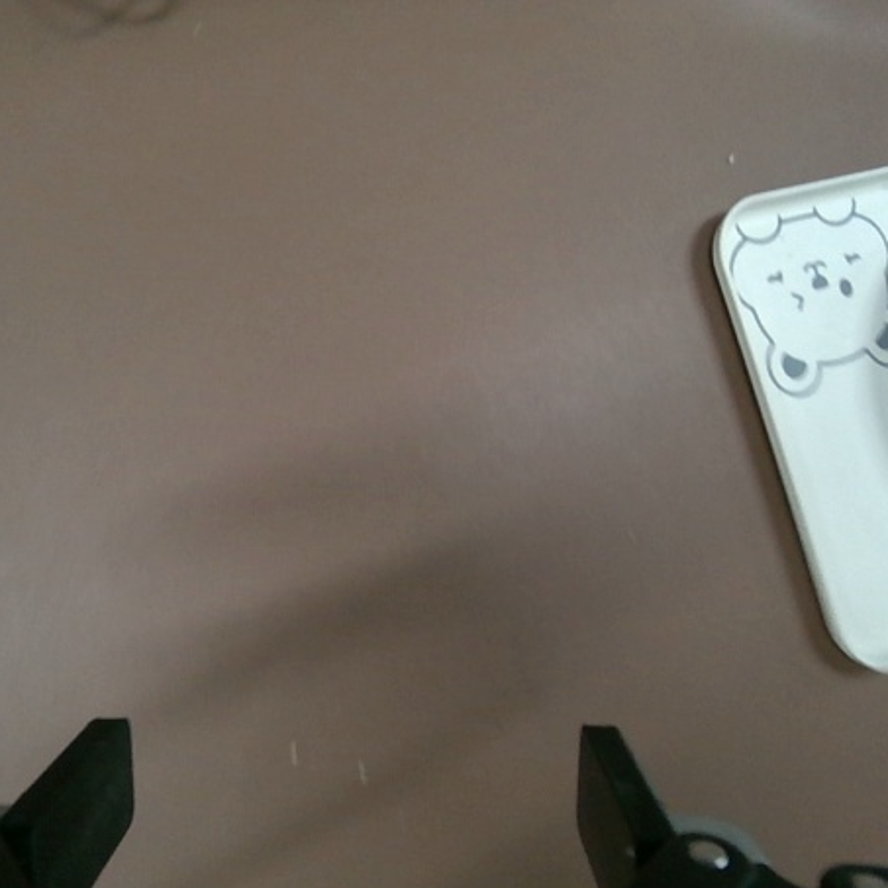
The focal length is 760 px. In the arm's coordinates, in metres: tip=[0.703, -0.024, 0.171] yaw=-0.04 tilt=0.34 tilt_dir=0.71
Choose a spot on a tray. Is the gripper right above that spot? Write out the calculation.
Tray: pixel (834, 265)
Going straight down, the gripper lands at: (283, 678)
Offset right in the picture: about 0.312 m
Offset up in the picture: about 0.218 m
Picture right, in the arm's axes = (cos(yaw), sin(yaw)) = (cos(-0.04), sin(-0.04)) = (0.999, -0.040)
Picture up, in the arm's axes = (-sin(yaw), cos(yaw)) = (0.040, 0.999)
Move = offset right * picture right + offset up * picture up = 0.312 * (0.999, -0.040) + 0.218 * (0.040, 0.999) = (0.320, 0.205) m
Target = tip + move = (0.703, -0.024) + (0.320, 0.205) = (1.023, 0.181) m
Distance to move = sqrt(0.320^2 + 0.205^2) = 0.380 m
Lined up (within 0.02 m)? 0.380 >= 0.02, so no
